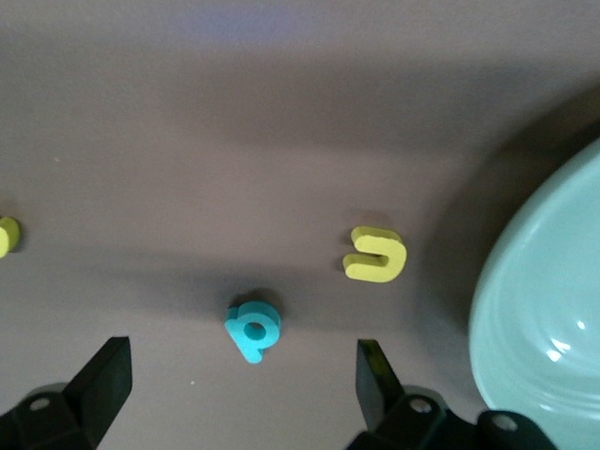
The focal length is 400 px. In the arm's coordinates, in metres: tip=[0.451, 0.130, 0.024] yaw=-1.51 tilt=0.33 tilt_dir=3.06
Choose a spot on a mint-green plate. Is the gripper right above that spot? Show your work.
Mint-green plate: at (534, 319)
Spot straight below the gripper: (252, 307)
Error right in the image ≈ 0.132 m
Error up in the image ≈ -0.004 m
Image right, in the arm's axes = (cos(yaw), sin(yaw)) = (cos(-1.51), sin(-1.51)) = (0.061, -0.998)
Image up, in the arm's axes = (-sin(yaw), cos(yaw)) = (0.998, 0.061)
Move = error right × image right + error up × image up = 0.132 × (0.061, -0.998) + (-0.004) × (0.998, 0.061) = (0.004, -0.132) m
Goal = tip + move = (0.451, 0.130) + (0.004, -0.132) = (0.455, -0.002) m
Distance to move = √(0.004² + (-0.132)²) = 0.132 m
Lined up (within 0.02 m)? 0.132 ≥ 0.02, so no
